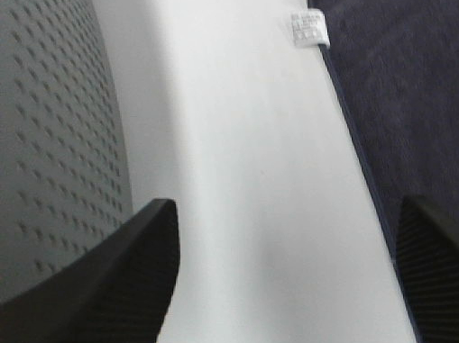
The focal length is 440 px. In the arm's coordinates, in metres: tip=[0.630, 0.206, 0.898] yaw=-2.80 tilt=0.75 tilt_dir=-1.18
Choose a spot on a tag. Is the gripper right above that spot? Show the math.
Tag: pixel (309, 26)
Going straight down, the gripper lands at: (291, 267)
Offset right in the picture ≈ 0.014 m
Offset up in the picture ≈ 0.172 m
Picture right, in the arm's axes = (cos(yaw), sin(yaw)) = (cos(-2.80), sin(-2.80)) = (-0.942, -0.335)
Picture up, in the arm's axes = (-sin(yaw), cos(yaw)) = (0.335, -0.942)
Move = offset right * picture right + offset up * picture up = 0.014 * (-0.942, -0.335) + 0.172 * (0.335, -0.942) = (0.044, -0.167) m
New position = tip + move = (0.630, 0.206) + (0.044, -0.167) = (0.674, 0.039) m
Distance to move = sqrt(0.044^2 + (-0.167)^2) = 0.173 m
Lined up (within 0.02 m)? 0.173 >= 0.02, so no
